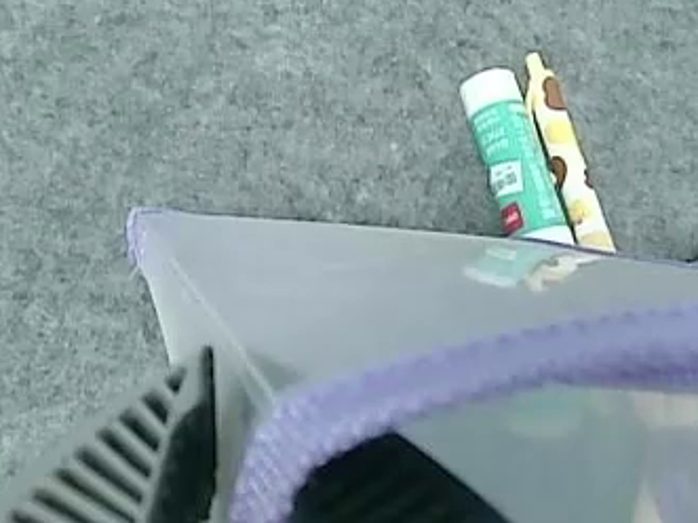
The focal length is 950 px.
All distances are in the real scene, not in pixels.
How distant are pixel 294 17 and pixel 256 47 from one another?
2.0 centimetres

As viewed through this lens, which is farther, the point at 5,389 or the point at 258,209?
the point at 258,209

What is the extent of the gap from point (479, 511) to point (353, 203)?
0.749 feet

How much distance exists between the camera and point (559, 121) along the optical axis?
341 millimetres

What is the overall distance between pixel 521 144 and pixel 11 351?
179 millimetres

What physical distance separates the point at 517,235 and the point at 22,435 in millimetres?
167

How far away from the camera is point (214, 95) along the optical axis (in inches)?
12.93

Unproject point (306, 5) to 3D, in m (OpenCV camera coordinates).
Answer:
(-0.016, -0.095, 0.350)

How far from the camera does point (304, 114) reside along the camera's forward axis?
0.333 metres

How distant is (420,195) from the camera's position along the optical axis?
33.0cm

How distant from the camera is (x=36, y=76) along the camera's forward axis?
31.8cm

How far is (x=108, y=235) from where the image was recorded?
303 millimetres

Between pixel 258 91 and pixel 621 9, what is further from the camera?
pixel 621 9

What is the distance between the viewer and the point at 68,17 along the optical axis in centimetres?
32.9

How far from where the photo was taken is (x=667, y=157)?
0.356 meters

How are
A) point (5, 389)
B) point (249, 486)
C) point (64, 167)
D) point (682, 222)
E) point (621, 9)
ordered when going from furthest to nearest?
point (621, 9) → point (682, 222) → point (64, 167) → point (5, 389) → point (249, 486)

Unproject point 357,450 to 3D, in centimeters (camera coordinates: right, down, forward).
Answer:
(0.1, 2.2, 11.3)

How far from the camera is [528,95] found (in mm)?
348

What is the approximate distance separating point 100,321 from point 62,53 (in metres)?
0.098

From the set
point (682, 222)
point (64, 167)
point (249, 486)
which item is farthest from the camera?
point (682, 222)

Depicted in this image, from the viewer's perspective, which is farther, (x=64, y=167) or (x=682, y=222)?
(x=682, y=222)

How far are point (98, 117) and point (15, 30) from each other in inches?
1.75

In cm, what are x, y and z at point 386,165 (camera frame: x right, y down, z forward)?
(1.3, -3.3, 33.1)
